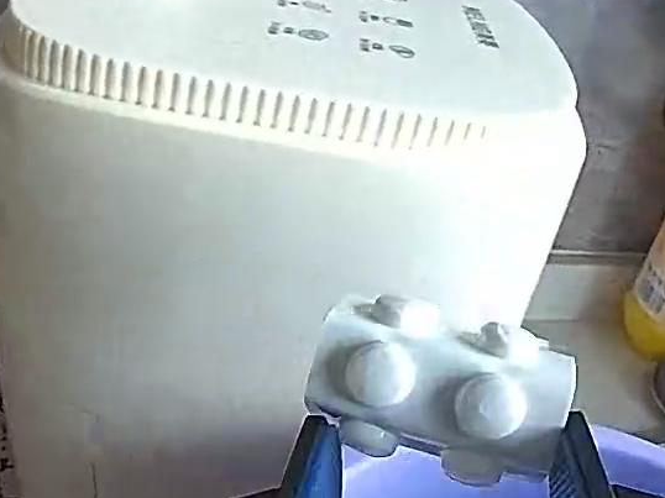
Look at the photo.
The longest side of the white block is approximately 4 cm.
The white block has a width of 2 cm.
